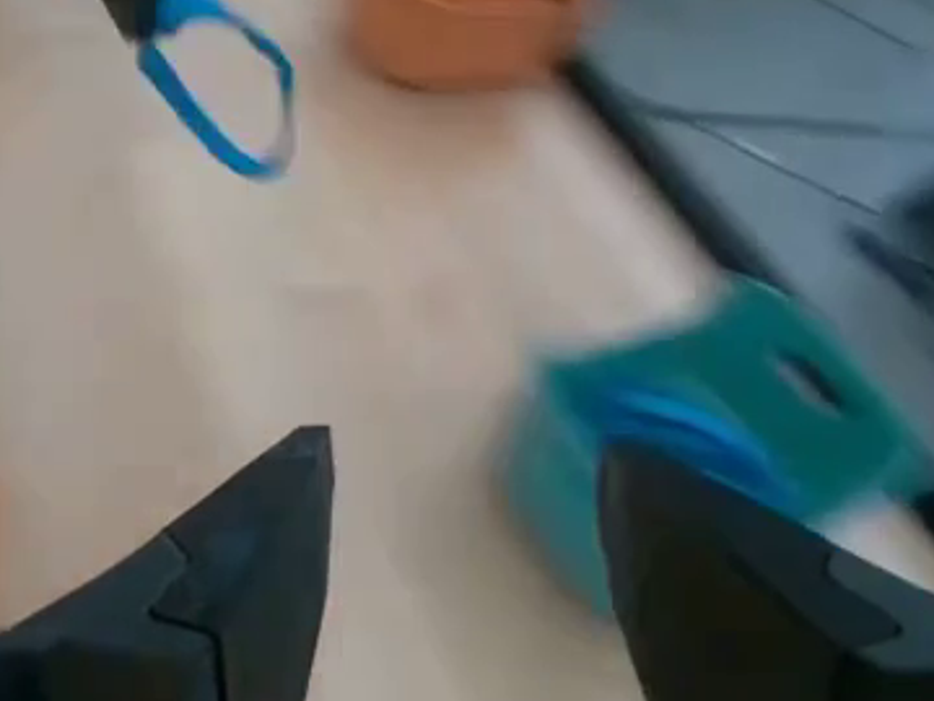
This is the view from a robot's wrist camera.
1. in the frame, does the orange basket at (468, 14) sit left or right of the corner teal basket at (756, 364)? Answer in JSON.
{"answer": "left"}
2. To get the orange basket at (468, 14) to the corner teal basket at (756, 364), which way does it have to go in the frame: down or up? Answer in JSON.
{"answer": "down"}
